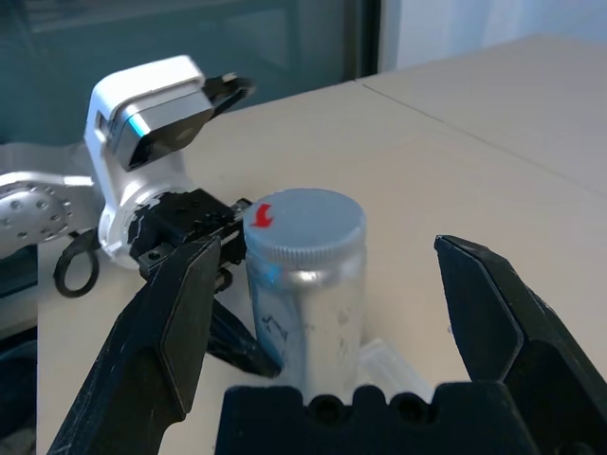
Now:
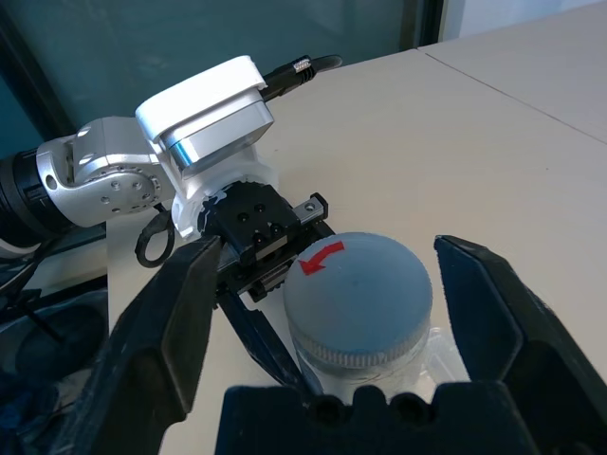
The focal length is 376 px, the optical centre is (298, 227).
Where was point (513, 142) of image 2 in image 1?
[445, 159]
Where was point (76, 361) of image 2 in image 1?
[12, 421]
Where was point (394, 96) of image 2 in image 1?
[334, 121]
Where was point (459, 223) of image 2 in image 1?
[398, 236]
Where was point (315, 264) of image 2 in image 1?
moved
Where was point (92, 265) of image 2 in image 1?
[34, 312]
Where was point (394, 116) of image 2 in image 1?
[334, 139]
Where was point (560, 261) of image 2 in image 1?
hidden
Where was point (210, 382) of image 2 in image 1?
hidden
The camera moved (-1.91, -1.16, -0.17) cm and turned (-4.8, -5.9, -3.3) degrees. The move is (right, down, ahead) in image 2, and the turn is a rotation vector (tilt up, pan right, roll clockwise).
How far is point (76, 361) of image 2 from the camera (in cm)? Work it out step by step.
Match in image 1: (12, 421)
Lens distortion: small
Corrected for the turn = (12, 421) rotated by (4.8, 5.9, 3.3) degrees = (69, 357)
Shift in x = 69 - 76 = -7 px, too small to triangulate
Depth by eye: about 110.0 cm
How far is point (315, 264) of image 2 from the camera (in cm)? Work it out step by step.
Match in image 1: it moved, so can't triangulate
Depth by eye: about 14.4 cm
